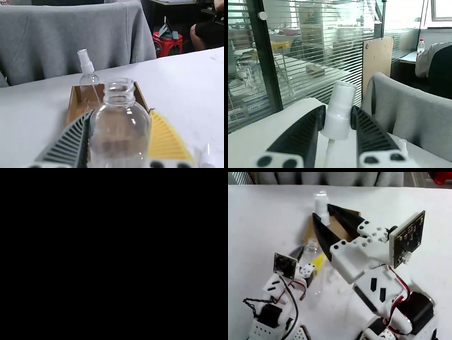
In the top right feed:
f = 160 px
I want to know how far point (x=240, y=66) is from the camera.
approx. 634 millimeters
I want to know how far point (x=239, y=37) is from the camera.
approx. 605 millimeters
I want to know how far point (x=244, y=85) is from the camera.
approx. 664 millimeters
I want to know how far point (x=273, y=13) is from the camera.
approx. 667 millimeters
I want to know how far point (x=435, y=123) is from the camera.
approx. 463 millimeters
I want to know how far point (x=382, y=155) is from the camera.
approx. 76 millimeters
